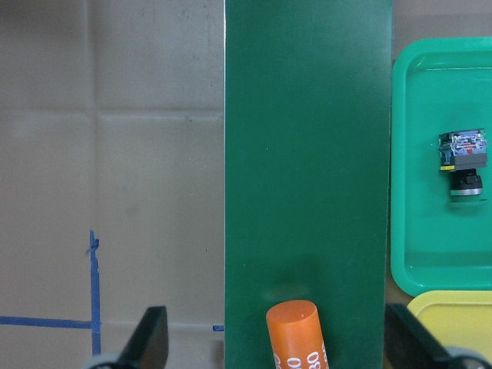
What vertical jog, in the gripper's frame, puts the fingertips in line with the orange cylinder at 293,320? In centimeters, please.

down 6.4 centimeters

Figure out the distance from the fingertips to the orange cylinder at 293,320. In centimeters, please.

14.2 centimeters

